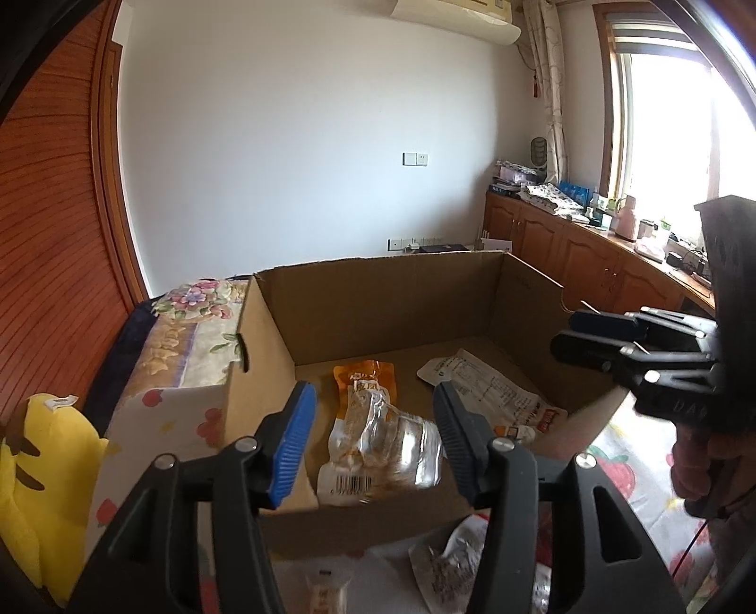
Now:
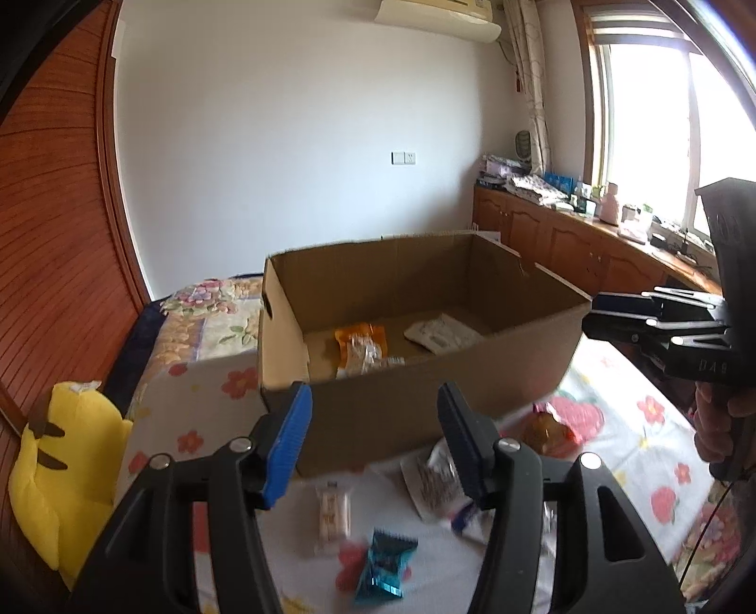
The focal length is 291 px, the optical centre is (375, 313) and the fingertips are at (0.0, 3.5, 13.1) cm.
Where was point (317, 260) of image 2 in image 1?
[314, 279]
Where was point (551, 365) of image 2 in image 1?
[589, 421]
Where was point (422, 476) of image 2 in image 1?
[435, 568]
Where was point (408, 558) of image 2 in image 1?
out of view
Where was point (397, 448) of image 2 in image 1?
[405, 532]
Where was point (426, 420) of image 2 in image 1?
[444, 500]
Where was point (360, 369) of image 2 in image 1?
[363, 422]
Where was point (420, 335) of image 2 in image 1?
[436, 376]
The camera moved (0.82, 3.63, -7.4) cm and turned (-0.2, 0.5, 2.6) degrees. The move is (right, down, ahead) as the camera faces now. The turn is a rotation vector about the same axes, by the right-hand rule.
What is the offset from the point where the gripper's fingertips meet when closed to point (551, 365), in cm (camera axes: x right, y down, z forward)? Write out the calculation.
In image 1: (589, 421)
Lens distortion: too large to triangulate
Depth by eye ≈ 25.1 cm
Right of the camera ≈ 17.7 cm
Down from the camera ≈ 5.3 cm
Offset = (right, down, depth) − fingertips = (17.7, 5.3, 25.1) − (0.0, 3.5, 13.1) = (17.7, 1.8, 12.0) cm
Between the fingers? no
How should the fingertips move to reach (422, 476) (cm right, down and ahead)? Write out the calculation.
In image 1: (435, 568)
Lens distortion: too large to triangulate
Depth by eye ≈ 21.2 cm
Right of the camera ≈ 3.9 cm
Down from the camera ≈ 13.5 cm
Offset = (right, down, depth) − fingertips = (3.9, 13.5, 21.2) − (0.0, 3.5, 13.1) = (3.9, 10.0, 8.1) cm
Between the fingers? no
